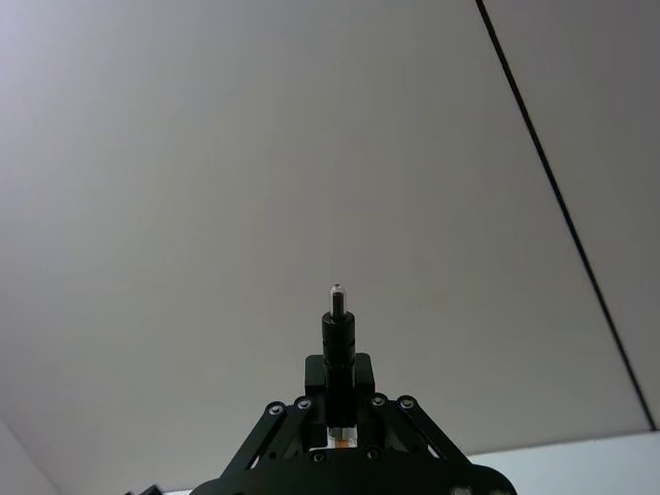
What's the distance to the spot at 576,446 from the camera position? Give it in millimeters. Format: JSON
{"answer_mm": 375}
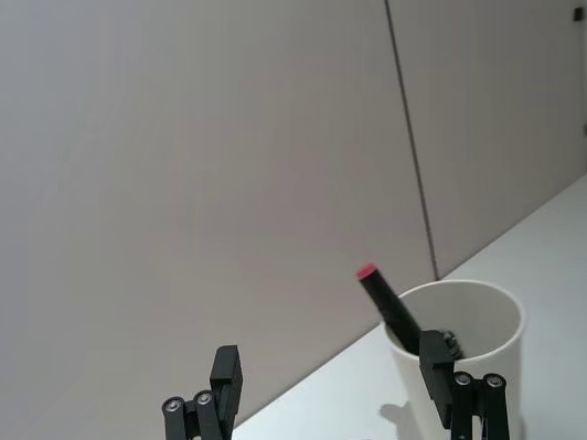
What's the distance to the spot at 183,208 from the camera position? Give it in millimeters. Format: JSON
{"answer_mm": 342}
